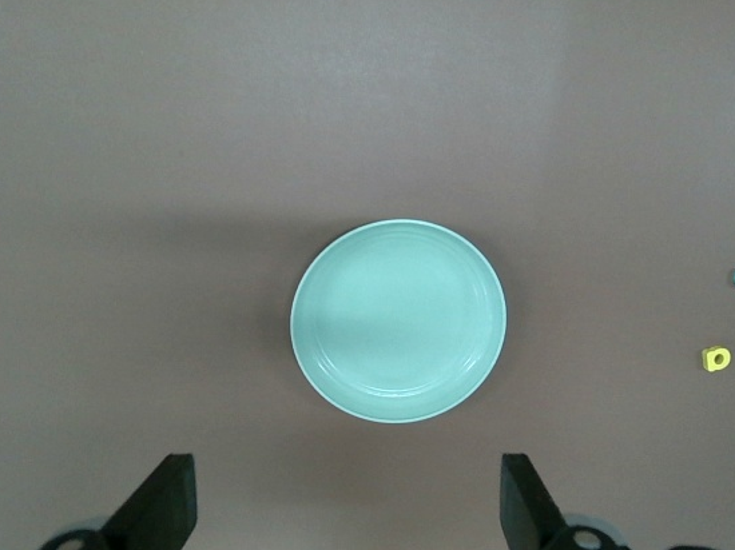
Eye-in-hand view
Prompt: Verify: point (398,22) has smaller depth from the camera than the green plate @ (398,318).
Response: yes

Prompt: Verify: point (644,367) has smaller depth from the camera than point (130,190).
Response: no

Prompt: Let me know the depth of point (22,362).
Response: 49.2 centimeters

Prompt: How far is point (380,55) from me, looking through this camera?
Response: 43.6 centimeters

